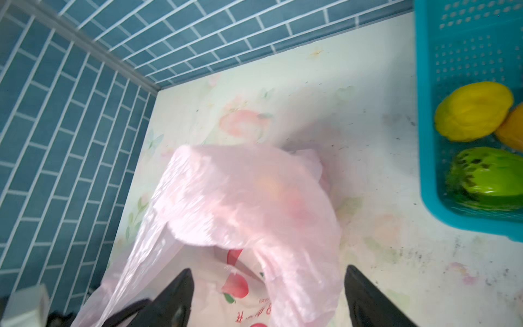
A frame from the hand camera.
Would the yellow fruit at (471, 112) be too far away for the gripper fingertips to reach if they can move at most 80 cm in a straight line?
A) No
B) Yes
A
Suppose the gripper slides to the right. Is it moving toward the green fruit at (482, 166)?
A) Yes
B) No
A
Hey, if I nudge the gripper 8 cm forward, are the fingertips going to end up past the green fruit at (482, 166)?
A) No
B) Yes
A
